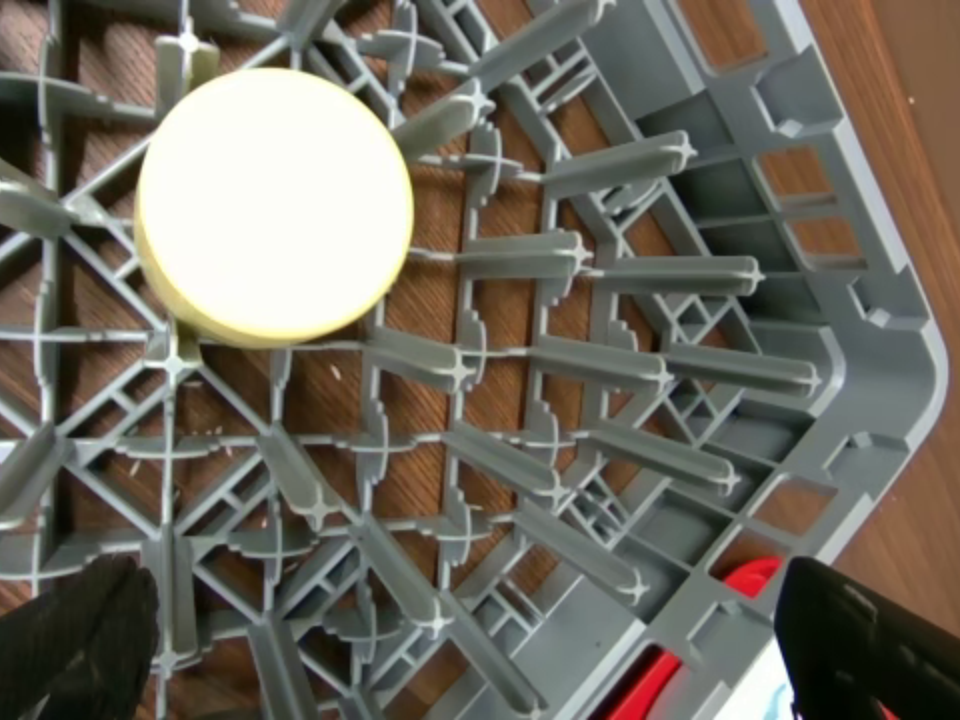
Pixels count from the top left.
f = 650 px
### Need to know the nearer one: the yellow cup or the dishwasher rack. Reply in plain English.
The nearer one is the yellow cup.

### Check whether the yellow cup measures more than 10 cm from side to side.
No.

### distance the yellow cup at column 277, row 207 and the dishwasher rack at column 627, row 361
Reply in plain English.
Straight line: 13.5 cm.

